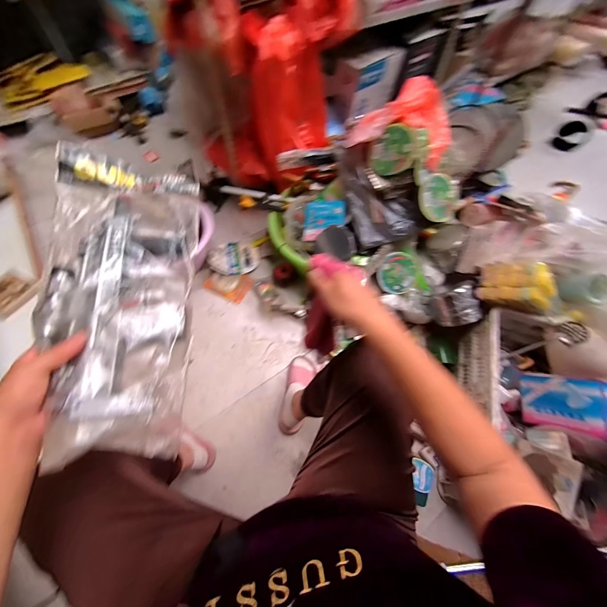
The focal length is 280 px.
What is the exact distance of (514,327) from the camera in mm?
913

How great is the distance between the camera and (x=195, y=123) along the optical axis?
1.151m

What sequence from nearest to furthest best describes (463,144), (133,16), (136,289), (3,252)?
(136,289)
(463,144)
(3,252)
(133,16)

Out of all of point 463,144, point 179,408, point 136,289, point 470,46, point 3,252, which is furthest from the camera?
point 470,46

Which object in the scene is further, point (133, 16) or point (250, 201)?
point (133, 16)

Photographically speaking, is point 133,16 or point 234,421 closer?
point 234,421

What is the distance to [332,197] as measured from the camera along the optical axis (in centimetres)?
98.2

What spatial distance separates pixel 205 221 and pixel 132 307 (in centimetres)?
76.0

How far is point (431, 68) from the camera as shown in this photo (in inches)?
52.59

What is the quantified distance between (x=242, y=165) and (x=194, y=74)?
307mm

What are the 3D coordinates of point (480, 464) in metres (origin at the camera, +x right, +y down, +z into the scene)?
(0.187, 0.170, 0.291)

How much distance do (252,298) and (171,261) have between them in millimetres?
707

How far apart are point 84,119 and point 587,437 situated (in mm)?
2474

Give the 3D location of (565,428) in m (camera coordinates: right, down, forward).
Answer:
(0.644, 0.306, 0.680)

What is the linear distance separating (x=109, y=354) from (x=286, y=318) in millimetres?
747

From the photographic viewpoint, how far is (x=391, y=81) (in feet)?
4.106

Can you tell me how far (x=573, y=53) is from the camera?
5.498 feet

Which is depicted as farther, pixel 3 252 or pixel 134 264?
pixel 3 252

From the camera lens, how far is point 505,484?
0.898 feet

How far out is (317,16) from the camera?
0.805 m

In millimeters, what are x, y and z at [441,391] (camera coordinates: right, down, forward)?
(166, 106, 332)

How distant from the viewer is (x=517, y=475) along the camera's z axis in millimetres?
274

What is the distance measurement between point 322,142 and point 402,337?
102.3 cm
